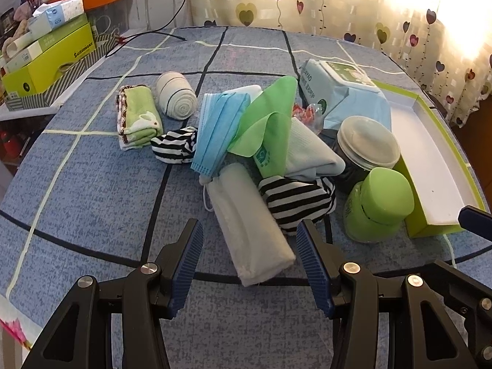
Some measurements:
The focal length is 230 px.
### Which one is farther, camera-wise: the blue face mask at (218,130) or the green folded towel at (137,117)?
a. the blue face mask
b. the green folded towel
b

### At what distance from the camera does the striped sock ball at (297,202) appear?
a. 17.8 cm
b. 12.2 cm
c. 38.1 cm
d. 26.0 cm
a

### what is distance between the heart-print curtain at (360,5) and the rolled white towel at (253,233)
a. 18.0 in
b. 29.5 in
b

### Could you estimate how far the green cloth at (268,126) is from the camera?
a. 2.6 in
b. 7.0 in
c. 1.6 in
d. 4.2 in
b

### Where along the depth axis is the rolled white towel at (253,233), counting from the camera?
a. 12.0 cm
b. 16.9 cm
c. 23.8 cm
b

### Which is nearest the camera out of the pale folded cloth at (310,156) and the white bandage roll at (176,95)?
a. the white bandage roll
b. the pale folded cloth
b

